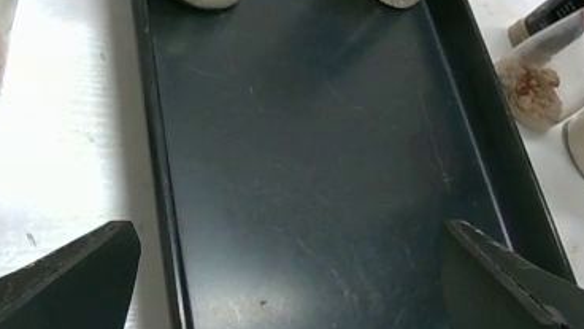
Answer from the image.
**Question:** In this wrist-cam shot, is the pink-capped jar at column 564, row 65 on the left or the right side of the fingers?
**Answer:** Right

**Question:** Ignoring left-right and up-down, how far ahead of the fingers along the gripper's axis is the pink-capped jar at column 564, row 65? Give it in centimetres.
**Answer:** Roughly 22.5 cm

